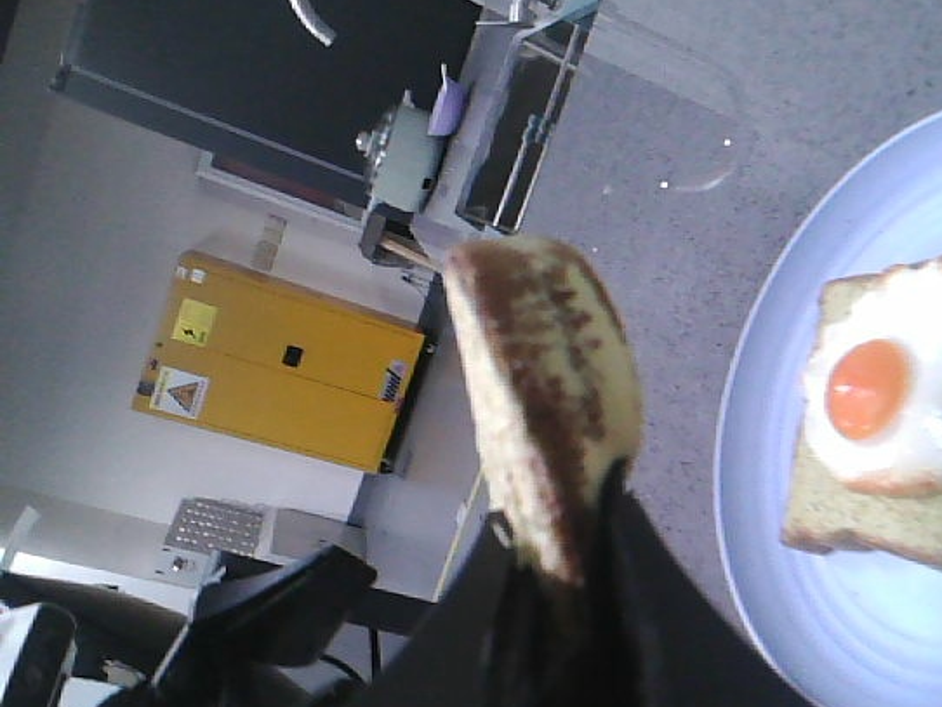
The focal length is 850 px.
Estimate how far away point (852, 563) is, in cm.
33.4
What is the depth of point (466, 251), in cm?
11.7
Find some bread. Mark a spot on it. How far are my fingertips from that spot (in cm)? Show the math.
Where the fingertips would meet: at (572, 570), depth ~ 11.7 cm
Bread: at (553, 389), depth ~ 10.4 cm
Ahead = object depth - fingertip depth = 10.4 - 11.7 = -1.3 cm
Right of the fingertips ~ -0.3 cm
Down from the fingertips ~ -2.5 cm
Straight-line distance = sqrt(ahead**2 + right**2 + down**2) = sqrt((-1.3)**2 + (-0.3)**2 + (-2.5)**2) = 2.8 cm
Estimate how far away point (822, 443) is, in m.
0.329
